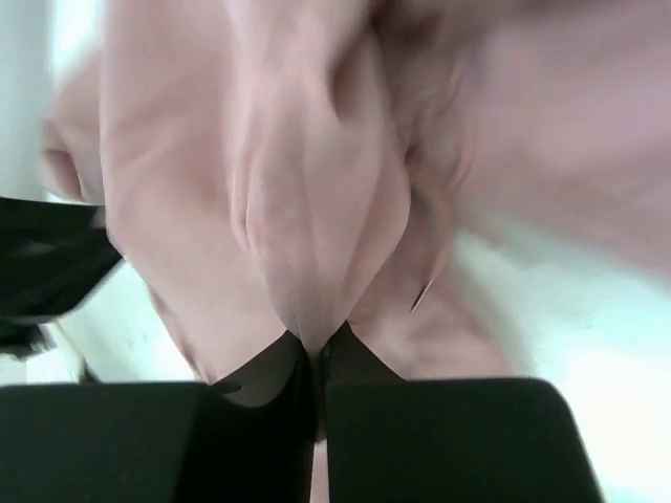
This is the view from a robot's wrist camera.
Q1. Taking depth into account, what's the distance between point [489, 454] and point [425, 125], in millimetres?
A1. Approximately 187 millimetres.

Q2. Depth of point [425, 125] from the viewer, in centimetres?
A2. I'd estimate 19.7 centimetres.

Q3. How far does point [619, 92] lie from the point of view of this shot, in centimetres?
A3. I'd say 15.1 centimetres.

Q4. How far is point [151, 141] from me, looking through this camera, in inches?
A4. Point [151, 141] sits about 8.9 inches away.

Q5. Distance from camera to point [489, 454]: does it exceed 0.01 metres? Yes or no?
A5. Yes.

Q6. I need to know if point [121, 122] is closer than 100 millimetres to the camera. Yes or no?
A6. No.

